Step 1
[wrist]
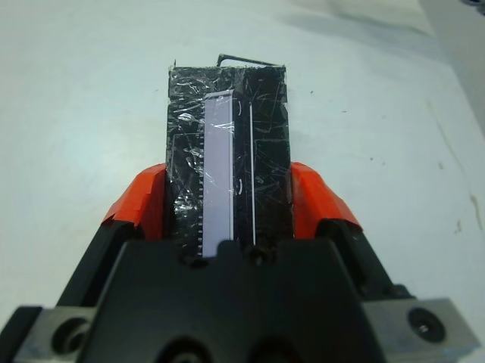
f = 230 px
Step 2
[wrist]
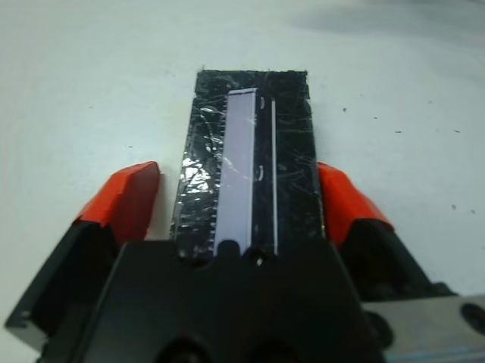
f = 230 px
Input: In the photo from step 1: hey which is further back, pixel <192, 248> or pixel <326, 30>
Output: pixel <326, 30>
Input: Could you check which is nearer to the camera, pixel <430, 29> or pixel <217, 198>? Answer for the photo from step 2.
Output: pixel <217, 198>
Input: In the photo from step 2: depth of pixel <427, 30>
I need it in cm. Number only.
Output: 16.7
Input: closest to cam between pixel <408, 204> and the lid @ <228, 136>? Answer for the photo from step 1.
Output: lid @ <228, 136>
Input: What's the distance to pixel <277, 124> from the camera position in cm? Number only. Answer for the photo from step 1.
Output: 11.8
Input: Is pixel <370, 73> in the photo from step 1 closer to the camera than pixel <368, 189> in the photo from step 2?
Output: No
